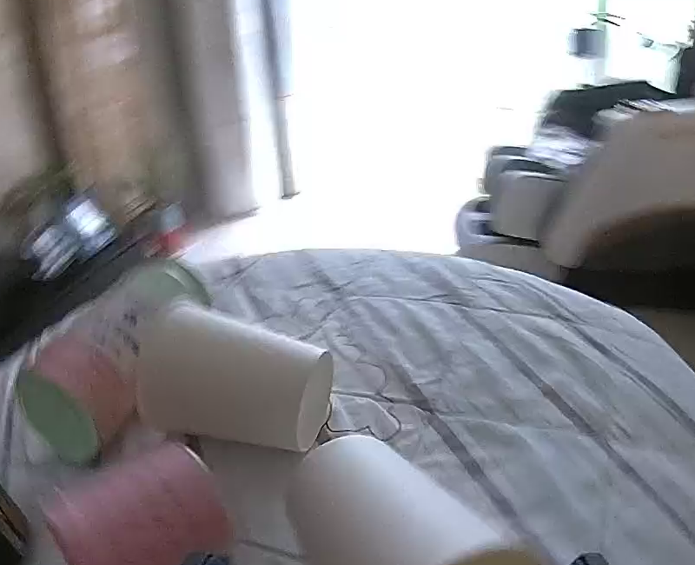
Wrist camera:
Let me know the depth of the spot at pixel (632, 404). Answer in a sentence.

The camera's distance to the spot at pixel (632, 404) comes out to 25.9 centimetres.

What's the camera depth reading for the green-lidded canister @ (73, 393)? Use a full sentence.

Looking through the camera, the green-lidded canister @ (73, 393) is about 24.0 centimetres away.

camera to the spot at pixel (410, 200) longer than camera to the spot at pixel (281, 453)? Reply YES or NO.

YES.

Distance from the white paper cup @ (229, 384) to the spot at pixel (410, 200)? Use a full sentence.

The distance of the spot at pixel (410, 200) from the white paper cup @ (229, 384) is about 241.5 centimetres.

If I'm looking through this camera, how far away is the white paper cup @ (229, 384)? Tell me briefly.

The depth of the white paper cup @ (229, 384) is 23.9 centimetres.

